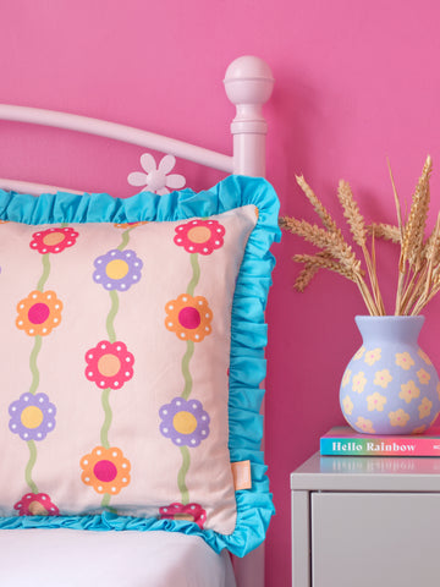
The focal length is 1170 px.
Looking at the point at <372, 92> and the point at <88, 493>, the one further back is the point at <372, 92>.
The depth at the point at <414, 65> is 1.7 meters.
The straight-line distance between the headboard post at <249, 113> and the point at <199, 446> is 0.5 meters.
The straight-line distance between the white flower ornament at <157, 175> and the point at <372, 92> is 0.3 meters.
The distance between the camera and the point at <199, 446> comes out to 1.5 meters.
The white flower ornament appears at a camera distance of 1.7 meters.
From where the picture was taken, the headboard post is about 1.7 meters away.
distance from the point at <88, 493> to the point at <414, 65> is roughly 0.8 meters
